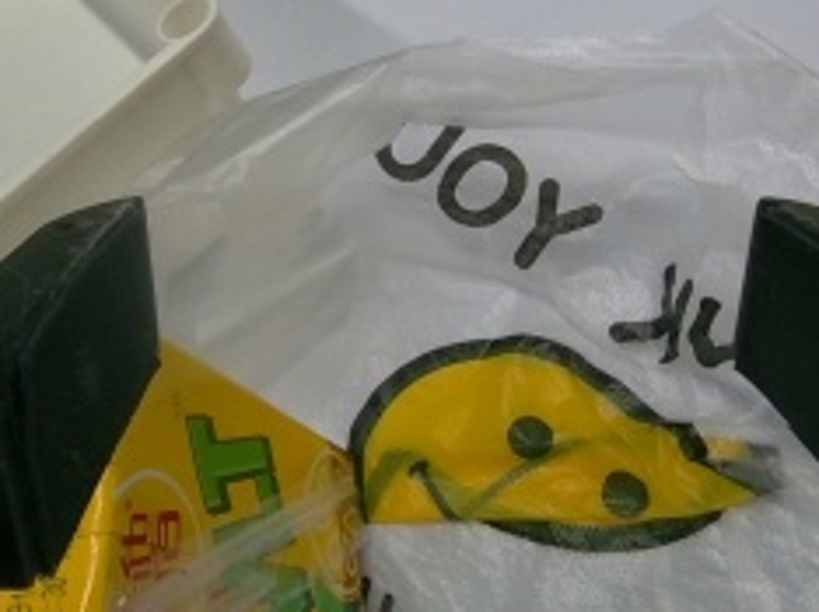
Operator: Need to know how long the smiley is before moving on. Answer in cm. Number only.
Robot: 10.5
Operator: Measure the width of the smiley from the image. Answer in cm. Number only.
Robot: 5.1
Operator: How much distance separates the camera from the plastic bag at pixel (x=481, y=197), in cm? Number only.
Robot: 23.0
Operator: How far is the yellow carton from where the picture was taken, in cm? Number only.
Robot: 13.6
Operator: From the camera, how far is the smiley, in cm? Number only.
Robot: 20.4
